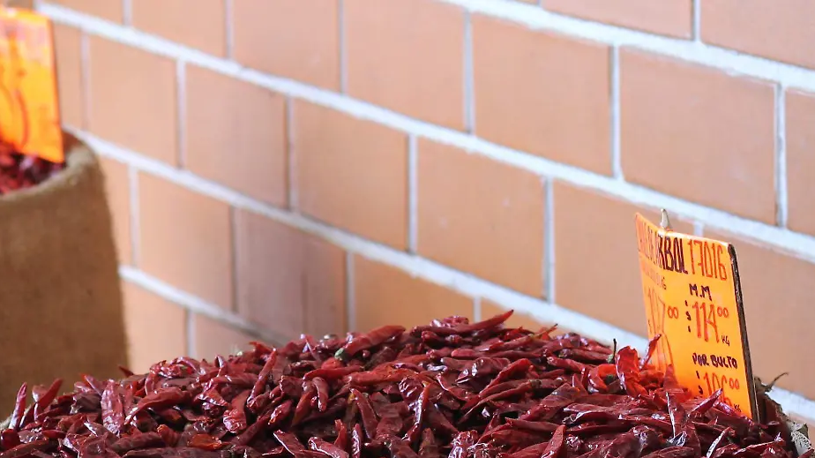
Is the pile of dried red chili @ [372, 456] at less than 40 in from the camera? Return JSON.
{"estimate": false}

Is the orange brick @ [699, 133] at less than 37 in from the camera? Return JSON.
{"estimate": false}

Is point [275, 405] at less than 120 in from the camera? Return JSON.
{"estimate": true}

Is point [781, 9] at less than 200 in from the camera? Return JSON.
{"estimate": true}

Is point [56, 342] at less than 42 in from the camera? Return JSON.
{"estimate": false}

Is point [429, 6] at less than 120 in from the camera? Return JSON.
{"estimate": true}

